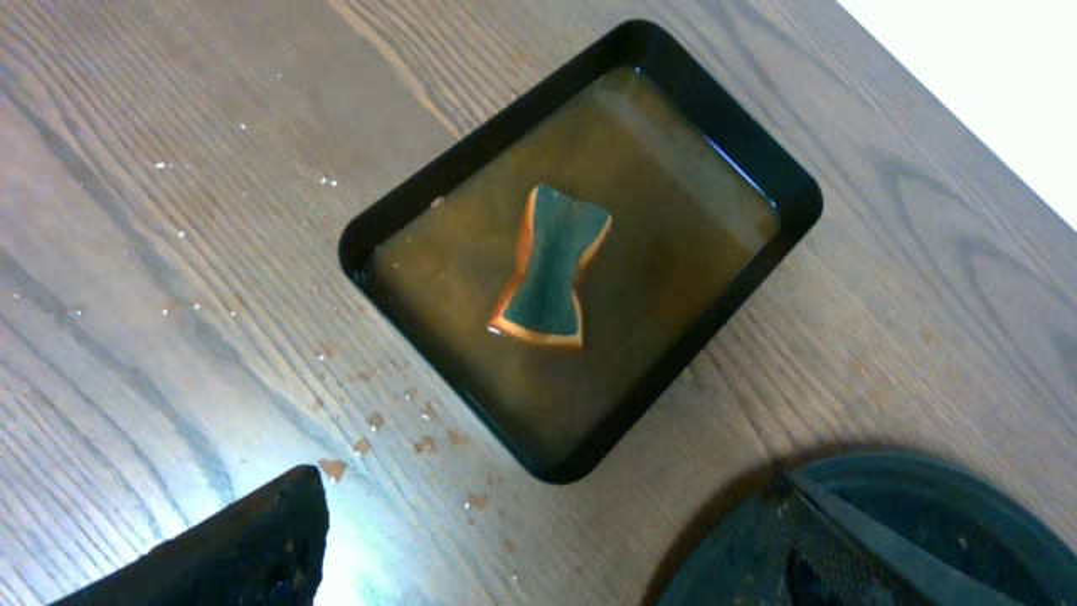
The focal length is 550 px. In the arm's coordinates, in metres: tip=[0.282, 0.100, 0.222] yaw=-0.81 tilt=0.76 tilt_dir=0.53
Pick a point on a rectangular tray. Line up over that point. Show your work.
Rectangular tray: pixel (364, 253)
Where the gripper would land: (457, 472)
Error right in the image ≈ -0.062 m
Error up in the image ≈ 0.125 m
Image right, in the arm's axes = (cos(yaw), sin(yaw)) = (cos(-0.81), sin(-0.81)) = (0.689, -0.724)
Image up, in the arm's axes = (-sin(yaw), cos(yaw)) = (0.724, 0.689)
Move = error right * image right + error up * image up = -0.062 * (0.689, -0.724) + 0.125 * (0.724, 0.689) = (0.048, 0.131) m
New position = tip + move = (0.282, 0.100) + (0.048, 0.131) = (0.330, 0.231) m
Length of the move = sqrt(0.048^2 + 0.131^2) = 0.140 m
Lined up before moving (within 0.02 m)? 0.140 >= 0.02, so no
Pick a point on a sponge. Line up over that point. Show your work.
Sponge: pixel (551, 275)
Where the gripper would land: (457, 472)
Error right in the image ≈ 0.047 m
Error up in the image ≈ 0.111 m
Image right, in the arm's axes = (cos(yaw), sin(yaw)) = (cos(-0.81), sin(-0.81)) = (0.689, -0.724)
Image up, in the arm's axes = (-sin(yaw), cos(yaw)) = (0.724, 0.689)
Move = error right * image right + error up * image up = 0.047 * (0.689, -0.724) + 0.111 * (0.724, 0.689) = (0.113, 0.042) m
New position = tip + move = (0.282, 0.100) + (0.113, 0.042) = (0.395, 0.142) m
Length of the move = sqrt(0.113^2 + 0.042^2) = 0.121 m
Lined up before moving (within 0.02 m)? 0.121 >= 0.02, so no
